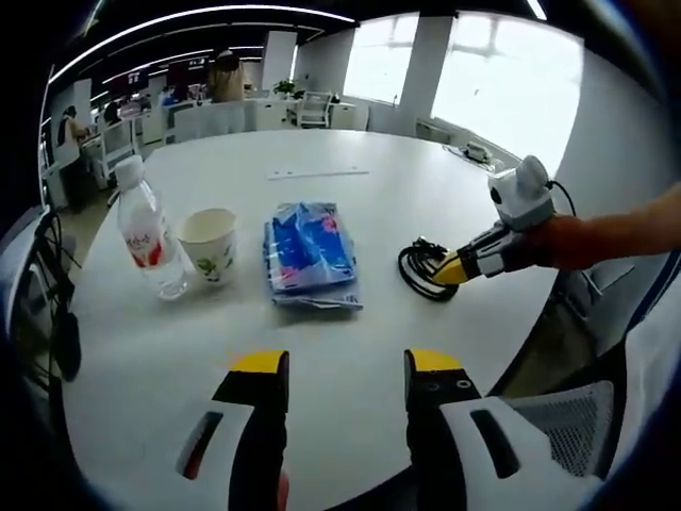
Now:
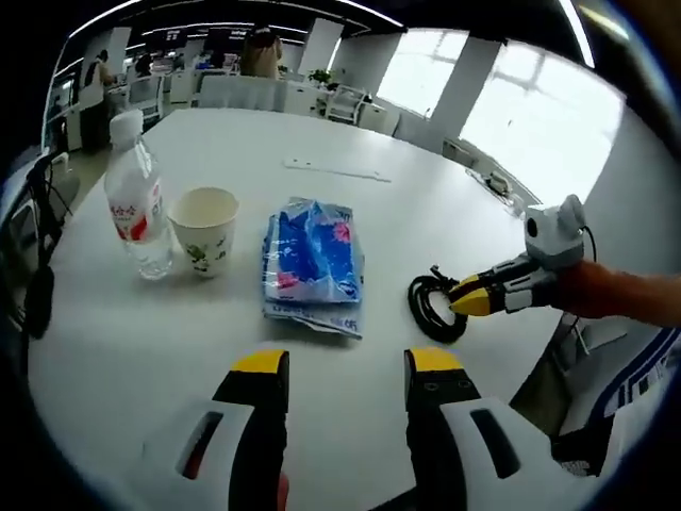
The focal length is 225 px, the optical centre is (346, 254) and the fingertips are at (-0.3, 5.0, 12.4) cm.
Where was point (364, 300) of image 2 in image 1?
[359, 276]
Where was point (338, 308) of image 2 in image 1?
[338, 287]
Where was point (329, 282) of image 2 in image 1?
[324, 266]
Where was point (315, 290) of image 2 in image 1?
[314, 275]
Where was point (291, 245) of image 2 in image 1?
[287, 244]
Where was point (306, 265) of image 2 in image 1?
[303, 257]
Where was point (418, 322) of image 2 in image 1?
[411, 288]
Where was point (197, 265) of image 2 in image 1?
[210, 277]
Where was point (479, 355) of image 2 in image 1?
[477, 311]
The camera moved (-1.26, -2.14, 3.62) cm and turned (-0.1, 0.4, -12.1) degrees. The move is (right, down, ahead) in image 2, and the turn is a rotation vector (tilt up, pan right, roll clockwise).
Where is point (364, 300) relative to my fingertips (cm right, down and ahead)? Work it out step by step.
Same point in image 1: (359, 276)
Lens distortion: small
With the camera's turn undone = (359, 276) rotated by (0.1, -0.4, 12.1) degrees = (353, 278)
Parallax in y = 278 - 300 = -22 px
Pixels from centre = 278 - 254 = 24 px
Depth = (focal length * move down - pixels from centre * move ahead) / parallax = (225 * (-2.14) - 24 * 3.62) / (-22) = (-481.5 - 86.88) / (-22) = -568.38 / (-22) = 25.8 cm
Right of the camera = (x - centre x) * depth / focal length = (364 - 346) * 25.8 / 225 = 2.1 cm
Down from the camera = (y - centre y) * depth / focal length = (300 - 254) * 25.8 / 225 = 5.3 cm
From the fingertips = (right, down, depth) - fingertips = (2.1, 5.3, 25.8) - (-0.3, 5.0, 12.4) = (2.4, 0.3, 13.4) cm
Between the fingers? no
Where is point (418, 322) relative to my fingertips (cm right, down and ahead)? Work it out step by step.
Same point in image 1: (411, 288)
Lens distortion: too large to triangulate
Estimated depth ≈ 26.8 cm
Right of the camera ≈ 9.2 cm
Down from the camera ≈ 8.7 cm
From the fingertips = (right, down, depth) - fingertips = (9.2, 8.7, 26.8) - (-0.3, 5.0, 12.4) = (9.5, 3.7, 14.4) cm
Between the fingers? no
